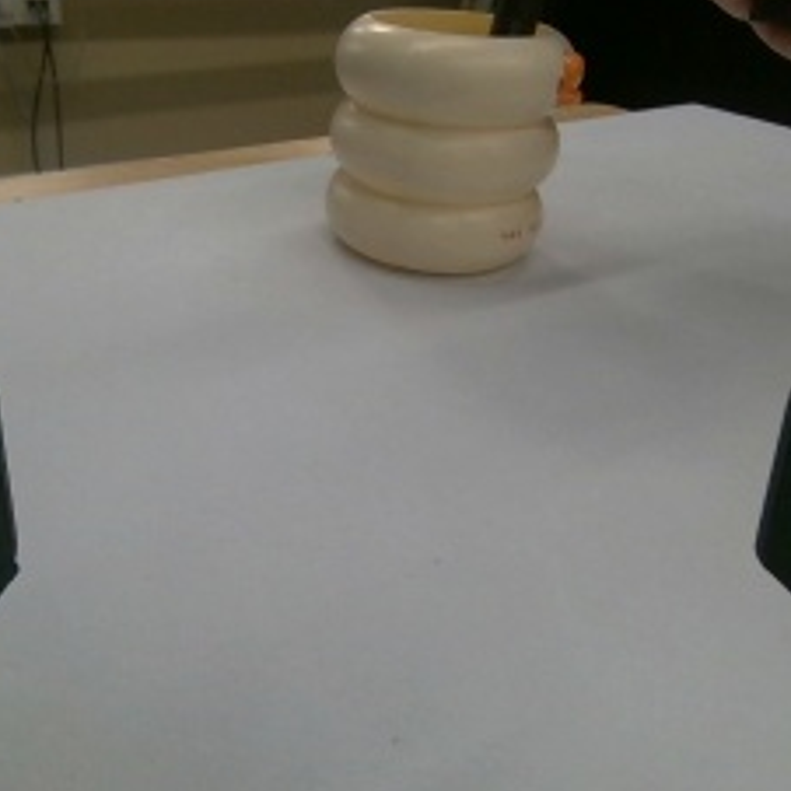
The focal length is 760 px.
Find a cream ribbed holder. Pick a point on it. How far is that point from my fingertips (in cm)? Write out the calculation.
Where the fingertips would meet: pixel (372, 413), depth ≈ 11.2 cm
Cream ribbed holder: pixel (442, 127), depth ≈ 30.7 cm
Forward = object depth − fingertip depth = 30.7 − 11.2 = 19.5 cm
Right of the fingertips ≈ 4.6 cm
Down from the fingertips ≈ -11.2 cm
Straight-line distance = √(forward² + right² + down²) = √(19.5² + 4.6² + (-11.2)²) = 23.0 cm
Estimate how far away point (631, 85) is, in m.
0.951
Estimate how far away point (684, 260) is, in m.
0.376
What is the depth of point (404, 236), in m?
0.331
